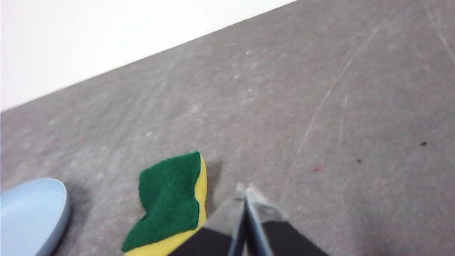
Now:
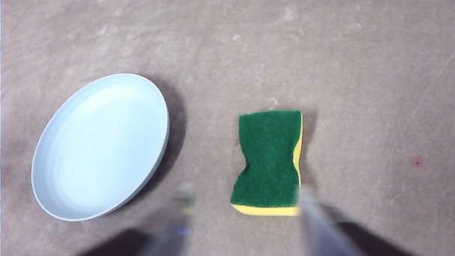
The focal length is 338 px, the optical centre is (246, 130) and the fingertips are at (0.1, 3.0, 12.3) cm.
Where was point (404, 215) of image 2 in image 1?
[313, 215]
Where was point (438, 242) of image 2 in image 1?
[352, 226]
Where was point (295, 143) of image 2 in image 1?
[195, 178]
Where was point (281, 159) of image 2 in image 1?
[179, 193]
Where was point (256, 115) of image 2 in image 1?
[155, 166]
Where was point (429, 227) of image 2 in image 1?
[340, 215]
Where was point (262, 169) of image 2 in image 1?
[160, 207]
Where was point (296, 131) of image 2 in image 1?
[195, 167]
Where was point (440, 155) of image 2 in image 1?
[334, 157]
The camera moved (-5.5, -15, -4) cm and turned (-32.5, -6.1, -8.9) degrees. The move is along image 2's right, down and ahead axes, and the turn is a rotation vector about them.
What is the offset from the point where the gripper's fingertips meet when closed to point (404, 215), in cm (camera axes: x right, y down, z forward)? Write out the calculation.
Match in image 1: (313, 215)
Lens distortion: small
Without the rotation = (313, 215) rotated by (32.5, 6.1, 8.9) degrees = (354, 31)
Shift in y = 31 - 215 = -184 px
Pixels from centre = 31 - 130 = -99 px
Depth = (focal length · move down - pixels from centre · move ahead) / shift = (338 · (-15) - (-99) · (-4)) / (-184) = (-5070 - 396) / (-184) = -5466 / (-184) = 29.7 cm
Right of the camera = (x - centre x) · depth / focal length = (404 - 246) · 29.7 / 338 = 13.9 cm
Down from the camera = (y - centre y) · depth / focal length = (215 - 130) · 29.7 / 338 = 7.5 cm
Offset = (right, down, depth) - fingertips = (13.9, 7.5, 29.7) - (0.1, 3.0, 12.3) = (13.8, 4.5, 17.4) cm
Between the fingers? no
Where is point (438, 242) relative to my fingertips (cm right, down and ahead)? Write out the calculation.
Match in image 1: (352, 226)
Lens distortion: small
Without the rotation = (352, 226) rotated by (32.5, 6.1, 8.9) degrees = (391, 49)
Shift in y = 49 - 242 = -193 px
Pixels from centre = 49 - 130 = -81 px
Depth = (focal length · move down - pixels from centre · move ahead) / shift = (338 · (-15) - (-81) · (-4)) / (-193) = (-5070 - 324) / (-193) = -5394 / (-193) = 27.9 cm
Right of the camera ≈ 15.7 cm
Down from the camera ≈ 9.2 cm
Offset = (right, down, depth) - fingertips = (15.7, 9.2, 27.9) - (0.1, 3.0, 12.3) = (15.6, 6.2, 15.6) cm
Between the fingers? no
